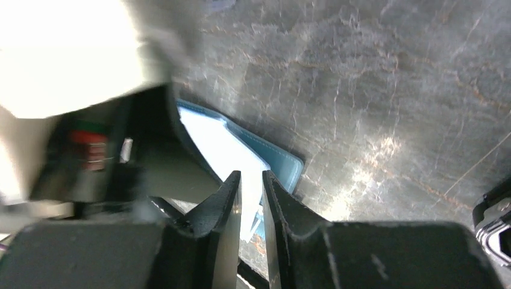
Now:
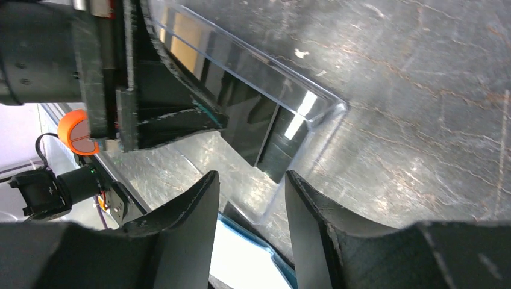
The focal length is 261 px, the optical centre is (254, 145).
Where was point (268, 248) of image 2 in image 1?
[220, 118]
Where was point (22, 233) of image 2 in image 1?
on the gripper
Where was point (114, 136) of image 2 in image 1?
moved
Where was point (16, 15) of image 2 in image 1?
moved
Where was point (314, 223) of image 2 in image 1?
on the gripper
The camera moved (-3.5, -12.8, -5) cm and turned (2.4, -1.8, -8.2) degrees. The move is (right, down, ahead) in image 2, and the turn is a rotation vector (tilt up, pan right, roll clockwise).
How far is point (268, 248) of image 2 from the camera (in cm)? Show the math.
Match in image 1: (220, 118)
Lens distortion: small
Corrected for the turn = (220, 118) rotated by (-2.4, 1.8, 8.2) degrees = (232, 125)
Parallax in y = 125 - 248 = -123 px
Pixels from centre = 125 - 145 = -20 px
Depth = (focal length * move down - pixels from centre * move ahead) / parallax = (261 * (-12.8) - (-20) * (-5)) / (-123) = (-3340.8 - 100) / (-123) = -3440.8 / (-123) = 28.0 cm
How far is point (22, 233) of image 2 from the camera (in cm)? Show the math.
Match in image 1: it moves with the camera, so can't triangulate
Estimated depth ≈ 3.3 cm
